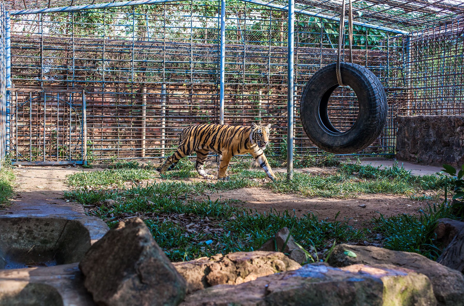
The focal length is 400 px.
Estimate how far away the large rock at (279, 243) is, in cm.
292.4
